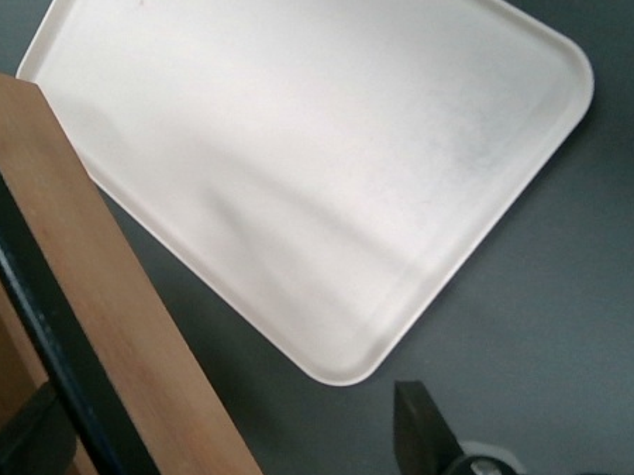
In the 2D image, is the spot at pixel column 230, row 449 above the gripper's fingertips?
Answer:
no
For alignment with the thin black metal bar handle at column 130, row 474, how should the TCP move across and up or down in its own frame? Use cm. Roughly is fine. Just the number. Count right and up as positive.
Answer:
[-2, 0]
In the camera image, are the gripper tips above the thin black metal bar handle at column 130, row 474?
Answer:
yes
